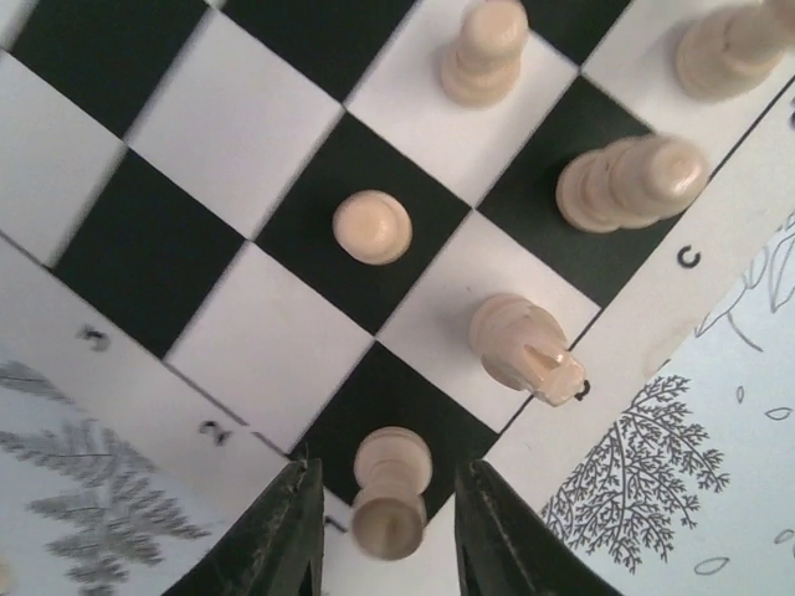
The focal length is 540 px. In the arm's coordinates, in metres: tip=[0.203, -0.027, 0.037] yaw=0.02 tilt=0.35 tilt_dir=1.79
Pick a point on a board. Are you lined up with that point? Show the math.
Board: at (117, 149)
Where the gripper would land: (394, 449)
Error right in the picture ≈ -0.065 m
Error up in the picture ≈ 0.067 m
Picture right, in the arm's axes = (cos(yaw), sin(yaw)) = (cos(0.02), sin(0.02)) = (1.000, 0.020)
Picture up, in the arm's axes = (-sin(yaw), cos(yaw)) = (-0.020, 1.000)
Move = error right × picture right + error up × picture up = -0.065 × (1.000, 0.020) + 0.067 × (-0.020, 1.000) = (-0.066, 0.066) m
Goal = tip + move = (0.203, -0.027) + (-0.066, 0.066) = (0.137, 0.039) m
Length of the move = √((-0.066)² + 0.066²) = 0.093 m
Lined up (within 0.02 m)? 0.093 ≥ 0.02, so no
